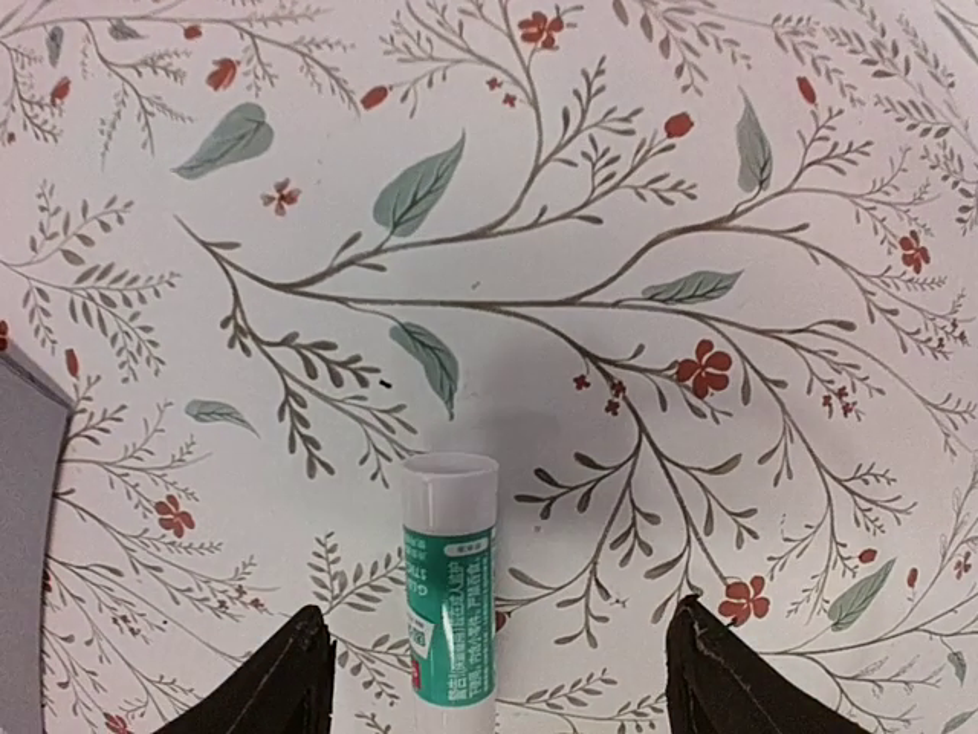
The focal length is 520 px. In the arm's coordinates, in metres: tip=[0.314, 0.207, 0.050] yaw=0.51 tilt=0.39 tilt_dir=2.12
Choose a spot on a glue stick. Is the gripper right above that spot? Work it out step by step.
Glue stick: pixel (450, 490)
Where the gripper would land: (498, 575)
Gap right in the picture ≈ -0.011 m
Gap up in the picture ≈ 0.023 m
Picture right, in the arm's axes = (cos(yaw), sin(yaw)) = (cos(0.51), sin(0.51)) = (0.873, 0.488)
Picture up, in the arm's axes = (-sin(yaw), cos(yaw)) = (-0.488, 0.873)
Move = gap right × picture right + gap up × picture up = -0.011 × (0.873, 0.488) + 0.023 × (-0.488, 0.873) = (-0.021, 0.015) m
Target = tip + move = (0.314, 0.207) + (-0.021, 0.015) = (0.293, 0.222) m
Distance to move = √((-0.021)² + 0.015²) = 0.026 m
Lined up (within 0.02 m)? 0.026 ≥ 0.02, so no
